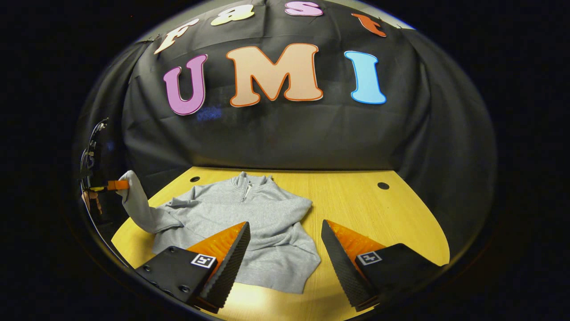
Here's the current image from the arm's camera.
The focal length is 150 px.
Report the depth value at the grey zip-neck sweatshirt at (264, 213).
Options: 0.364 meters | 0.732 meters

0.364 meters

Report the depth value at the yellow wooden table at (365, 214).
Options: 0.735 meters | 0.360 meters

0.360 meters

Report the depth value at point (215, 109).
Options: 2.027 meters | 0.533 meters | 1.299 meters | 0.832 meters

0.533 meters

